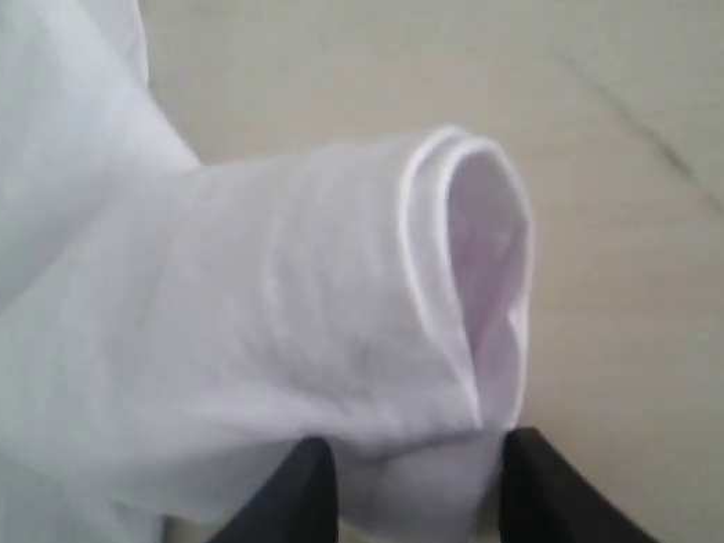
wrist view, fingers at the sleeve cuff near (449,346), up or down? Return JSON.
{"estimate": "up"}
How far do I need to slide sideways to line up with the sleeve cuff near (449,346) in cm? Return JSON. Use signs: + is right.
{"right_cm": 0.3}
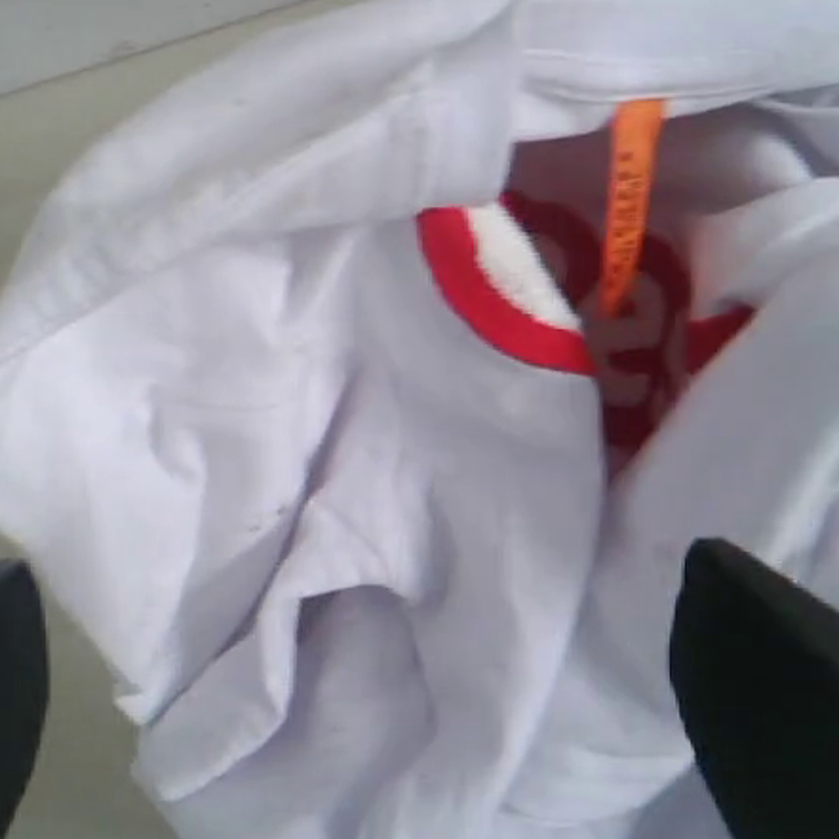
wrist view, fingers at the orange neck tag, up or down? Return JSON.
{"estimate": "up"}
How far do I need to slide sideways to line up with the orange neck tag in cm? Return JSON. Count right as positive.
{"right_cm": 6.9}
